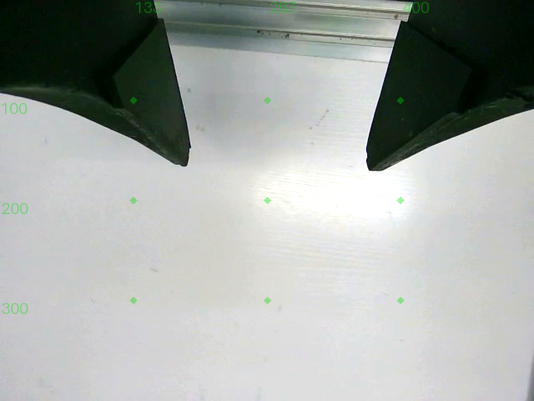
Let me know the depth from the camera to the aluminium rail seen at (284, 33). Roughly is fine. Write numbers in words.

thirty-four centimetres

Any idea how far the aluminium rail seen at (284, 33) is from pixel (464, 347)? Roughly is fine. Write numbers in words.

forty centimetres

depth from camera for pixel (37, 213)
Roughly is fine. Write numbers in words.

thirty-five centimetres

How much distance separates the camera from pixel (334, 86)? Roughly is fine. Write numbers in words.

thirty-four centimetres

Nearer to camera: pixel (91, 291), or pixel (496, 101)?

pixel (496, 101)

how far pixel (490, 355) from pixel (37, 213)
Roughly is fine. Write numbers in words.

fifty-three centimetres

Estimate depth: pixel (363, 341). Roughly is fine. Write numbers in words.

thirty-six centimetres

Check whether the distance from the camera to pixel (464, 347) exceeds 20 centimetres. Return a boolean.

true

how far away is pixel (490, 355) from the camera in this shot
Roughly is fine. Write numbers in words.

thirty-seven centimetres

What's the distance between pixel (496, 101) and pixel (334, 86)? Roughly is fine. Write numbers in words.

twenty-nine centimetres

